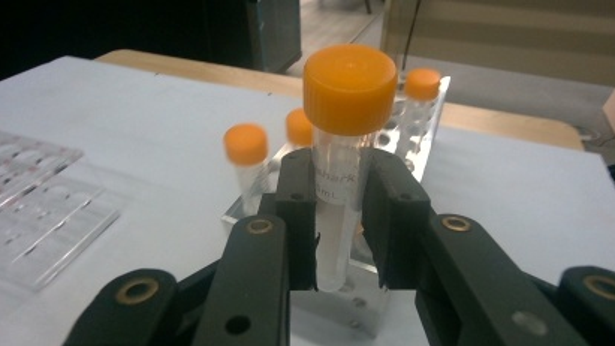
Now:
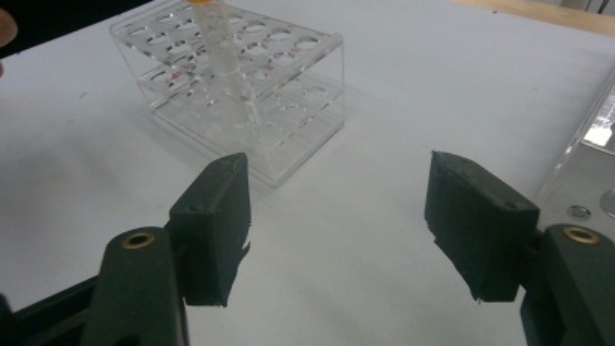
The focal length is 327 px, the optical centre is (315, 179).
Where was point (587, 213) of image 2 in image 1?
hidden
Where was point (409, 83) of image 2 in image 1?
[187, 166]
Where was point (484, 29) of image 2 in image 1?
[257, 110]
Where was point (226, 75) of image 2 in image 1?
out of view
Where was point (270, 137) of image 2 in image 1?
[21, 246]
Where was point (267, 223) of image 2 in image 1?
[20, 330]
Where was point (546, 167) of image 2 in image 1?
hidden
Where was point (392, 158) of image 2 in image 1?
[158, 237]
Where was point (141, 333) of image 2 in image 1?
on the gripper
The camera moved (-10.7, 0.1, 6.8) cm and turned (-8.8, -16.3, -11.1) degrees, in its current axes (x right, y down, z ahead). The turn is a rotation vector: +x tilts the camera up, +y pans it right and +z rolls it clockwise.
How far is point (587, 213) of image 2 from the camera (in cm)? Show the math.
Same point in image 1: hidden, so can't triangulate
Depth by eye: about 14.8 cm
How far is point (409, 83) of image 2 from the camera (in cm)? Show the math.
Same point in image 1: (187, 166)
Lens distortion: small
With the camera's turn undone = (187, 166) rotated by (8.8, 16.3, 11.1) degrees = (293, 103)
Disparity in x = 293 - 409 = -116 px
Pixels from centre = 293 - 315 = -22 px
Depth = (focal length * move right - pixels from centre * move ahead) / disparity = (327 * (-10.7) - (-22) * 6.8) / (-116) = (-3498.9 - (-149.6)) / (-116) = -3349.3 / (-116) = 28.9 cm
